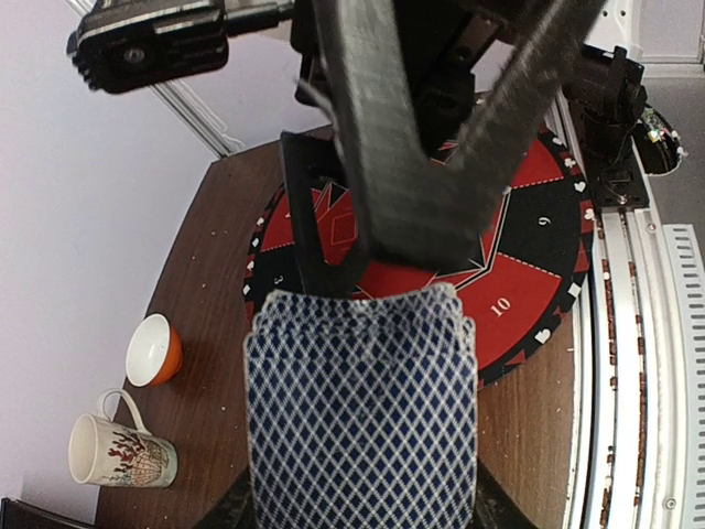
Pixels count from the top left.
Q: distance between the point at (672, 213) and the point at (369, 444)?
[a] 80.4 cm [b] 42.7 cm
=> [b] 42.7 cm
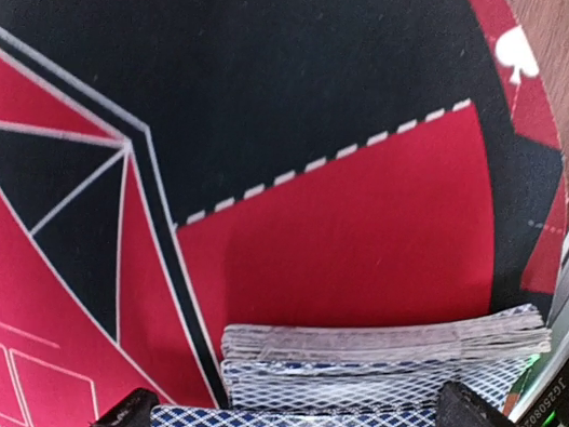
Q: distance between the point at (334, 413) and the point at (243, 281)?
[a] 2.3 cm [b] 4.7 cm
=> [b] 4.7 cm
